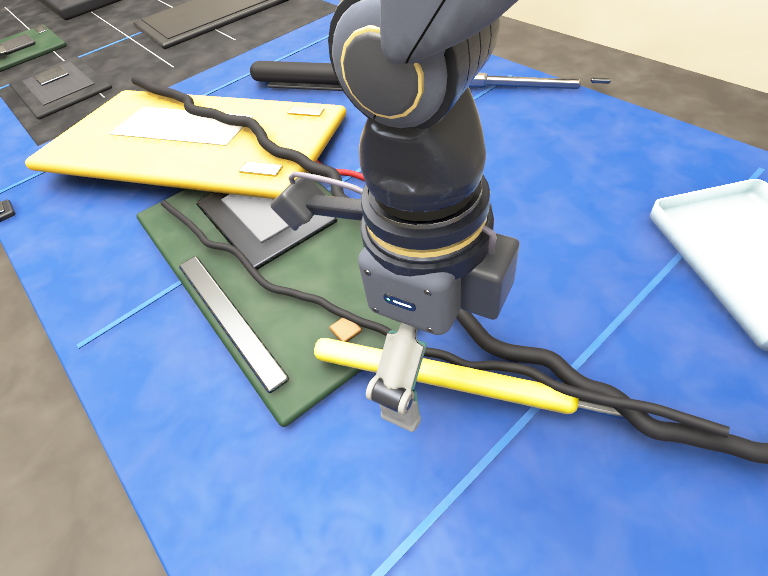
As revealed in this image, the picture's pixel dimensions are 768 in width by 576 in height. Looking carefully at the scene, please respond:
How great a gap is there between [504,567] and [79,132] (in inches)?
28.90

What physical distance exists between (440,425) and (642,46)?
1.428 metres

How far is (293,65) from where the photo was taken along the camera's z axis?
735mm

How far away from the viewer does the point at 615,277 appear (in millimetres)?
457

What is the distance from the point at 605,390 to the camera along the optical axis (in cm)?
36.3

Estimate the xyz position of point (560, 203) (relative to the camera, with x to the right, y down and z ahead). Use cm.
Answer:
(19.8, -9.5, 53.0)

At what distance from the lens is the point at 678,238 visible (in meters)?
0.460

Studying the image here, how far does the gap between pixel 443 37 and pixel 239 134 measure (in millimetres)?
552

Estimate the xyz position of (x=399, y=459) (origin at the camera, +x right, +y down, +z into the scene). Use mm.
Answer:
(12, 134, 368)

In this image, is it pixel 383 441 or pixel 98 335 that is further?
pixel 98 335

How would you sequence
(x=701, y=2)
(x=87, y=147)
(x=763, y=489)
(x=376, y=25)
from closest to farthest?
(x=376, y=25), (x=763, y=489), (x=87, y=147), (x=701, y=2)

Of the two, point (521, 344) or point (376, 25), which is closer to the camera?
point (376, 25)

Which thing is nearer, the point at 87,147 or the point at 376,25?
the point at 376,25

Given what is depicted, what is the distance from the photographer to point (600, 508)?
33.2 centimetres

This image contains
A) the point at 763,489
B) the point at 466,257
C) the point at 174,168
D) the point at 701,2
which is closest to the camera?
the point at 466,257

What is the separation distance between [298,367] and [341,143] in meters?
0.353

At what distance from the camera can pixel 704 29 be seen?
3.969 feet

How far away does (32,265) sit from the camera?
55.3cm

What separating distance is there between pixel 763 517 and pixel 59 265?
69.8 cm

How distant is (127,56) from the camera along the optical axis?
0.900 m

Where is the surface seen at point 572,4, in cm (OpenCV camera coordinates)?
(56.8, -85.5, 142.4)

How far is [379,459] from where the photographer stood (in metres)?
0.369

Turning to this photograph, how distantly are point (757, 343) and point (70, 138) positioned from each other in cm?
82.4
